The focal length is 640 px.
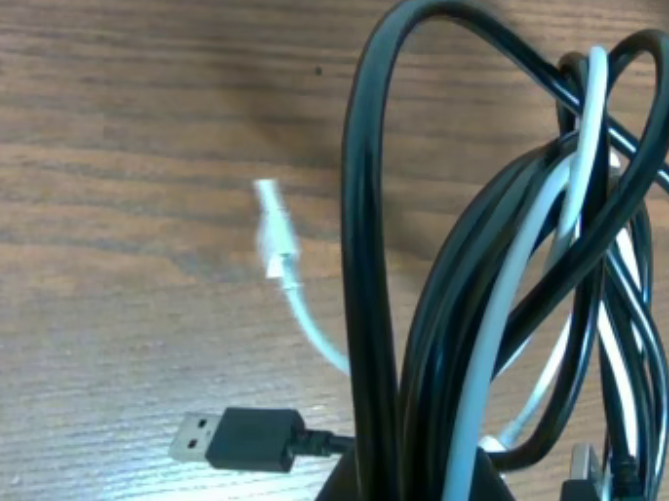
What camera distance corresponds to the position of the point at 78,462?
24.1 cm

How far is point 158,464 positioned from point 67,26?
0.540ft

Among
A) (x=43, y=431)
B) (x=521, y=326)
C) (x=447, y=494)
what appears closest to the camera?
(x=447, y=494)

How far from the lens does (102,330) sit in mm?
243

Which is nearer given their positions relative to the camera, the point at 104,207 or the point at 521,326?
the point at 521,326

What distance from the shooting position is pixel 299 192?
256mm

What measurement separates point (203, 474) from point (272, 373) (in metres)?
0.04

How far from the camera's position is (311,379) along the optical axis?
255 mm

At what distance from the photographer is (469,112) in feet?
0.88

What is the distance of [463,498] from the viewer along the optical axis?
73 mm

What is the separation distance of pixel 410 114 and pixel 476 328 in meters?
0.19

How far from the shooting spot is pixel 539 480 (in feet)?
0.88

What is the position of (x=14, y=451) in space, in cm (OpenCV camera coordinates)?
(-11.1, 7.1, 23.7)

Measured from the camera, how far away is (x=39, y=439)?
23.9 cm

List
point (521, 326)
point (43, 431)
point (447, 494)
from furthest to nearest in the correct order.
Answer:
point (43, 431)
point (521, 326)
point (447, 494)

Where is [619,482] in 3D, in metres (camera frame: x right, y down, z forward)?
(0.066, 0.054, 0.138)

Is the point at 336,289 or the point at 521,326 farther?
the point at 336,289

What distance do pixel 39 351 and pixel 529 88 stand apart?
22.2cm

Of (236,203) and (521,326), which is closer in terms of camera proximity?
(521,326)

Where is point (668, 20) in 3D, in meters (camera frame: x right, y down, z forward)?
(0.161, -0.112, 0.288)

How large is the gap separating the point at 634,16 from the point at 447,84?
0.10 meters

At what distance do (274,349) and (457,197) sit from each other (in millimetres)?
98

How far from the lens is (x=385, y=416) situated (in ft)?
0.26
